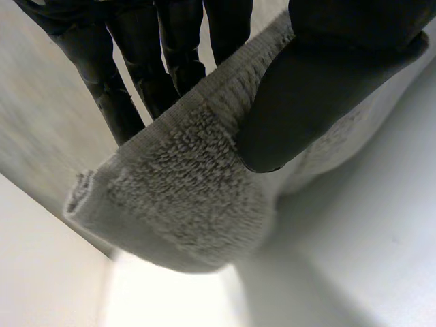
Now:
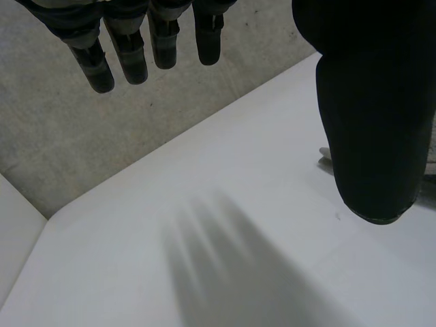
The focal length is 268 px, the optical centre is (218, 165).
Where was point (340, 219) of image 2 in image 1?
[396, 242]
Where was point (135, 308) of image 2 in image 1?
out of view
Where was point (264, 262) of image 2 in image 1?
[332, 290]
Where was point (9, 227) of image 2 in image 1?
[82, 271]
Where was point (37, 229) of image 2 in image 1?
[102, 268]
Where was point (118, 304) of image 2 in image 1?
out of view
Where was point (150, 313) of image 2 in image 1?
out of view
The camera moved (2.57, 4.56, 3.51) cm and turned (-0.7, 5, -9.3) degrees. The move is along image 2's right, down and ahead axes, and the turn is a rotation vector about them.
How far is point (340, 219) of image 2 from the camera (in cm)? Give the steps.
Match in image 1: (396, 242)
Lens distortion: small
With the camera's turn undone = (396, 242) rotated by (0.7, -5, 9.3) degrees = (350, 259)
Parallax in y = 259 - 219 = 40 px
Pixels from centre = 259 - 165 = 94 px
Depth = (focal length · move down - pixels from centre · move ahead) / parallax = (268 · 4.56 - 94 · 3.51) / 40 = (1222.08 - 329.94) / 40 = 892.14 / 40 = 22.3 cm
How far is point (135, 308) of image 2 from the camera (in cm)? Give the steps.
Match in image 1: out of view, so can't triangulate
Estimated depth ≈ 23.8 cm
